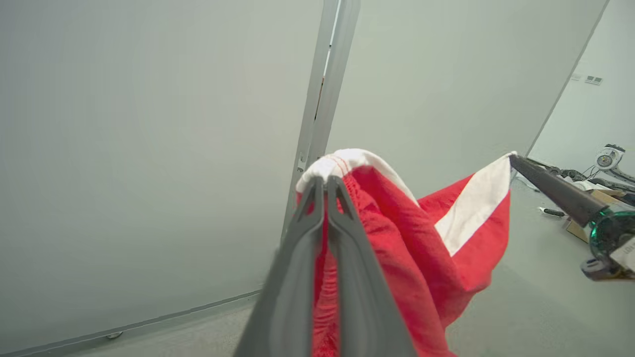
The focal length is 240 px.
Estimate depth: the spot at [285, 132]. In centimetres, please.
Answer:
Estimated at 53.6 centimetres.
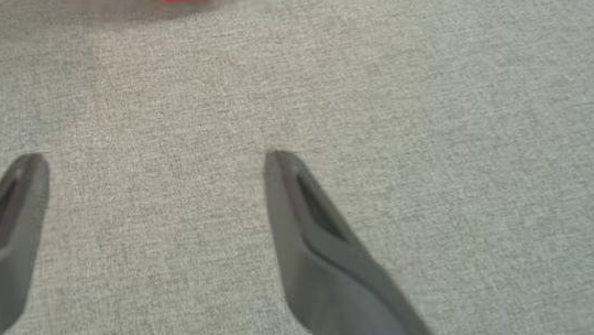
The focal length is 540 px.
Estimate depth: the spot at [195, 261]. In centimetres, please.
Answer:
Estimated at 20.1 centimetres.
